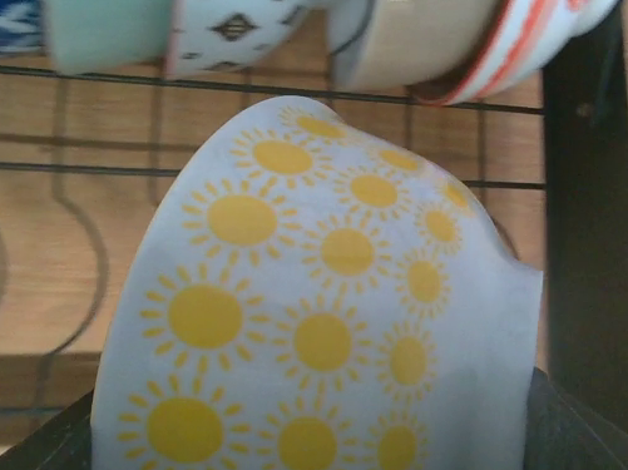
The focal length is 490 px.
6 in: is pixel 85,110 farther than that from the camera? Yes.
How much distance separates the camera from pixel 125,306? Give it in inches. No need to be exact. 3 in.
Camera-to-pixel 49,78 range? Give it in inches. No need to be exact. 8 in.
